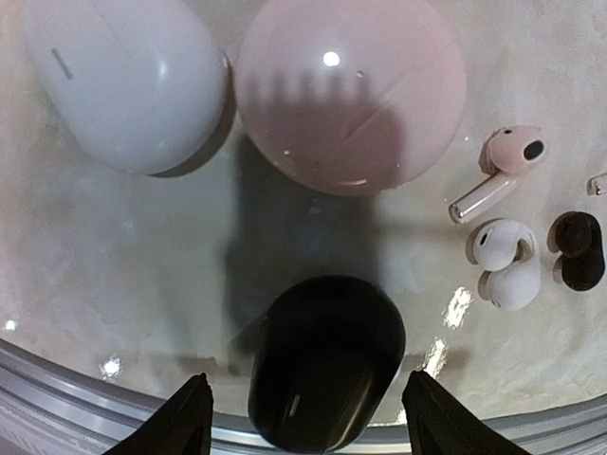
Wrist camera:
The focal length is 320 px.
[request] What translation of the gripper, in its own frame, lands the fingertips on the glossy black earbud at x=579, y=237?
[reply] right 87 mm / up 51 mm / forward 7 mm
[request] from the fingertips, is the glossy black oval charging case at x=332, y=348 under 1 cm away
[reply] no
